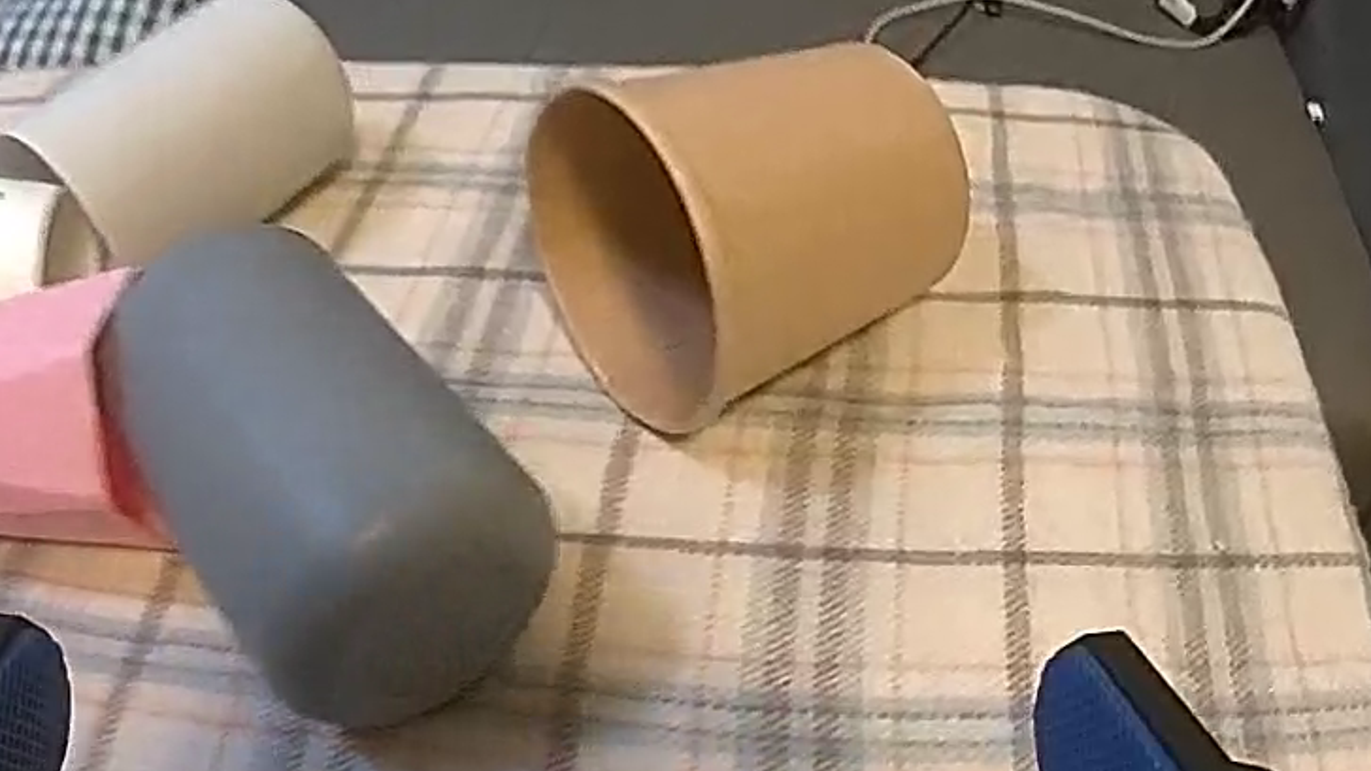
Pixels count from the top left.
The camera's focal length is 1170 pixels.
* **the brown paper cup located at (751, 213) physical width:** 7.4 centimetres
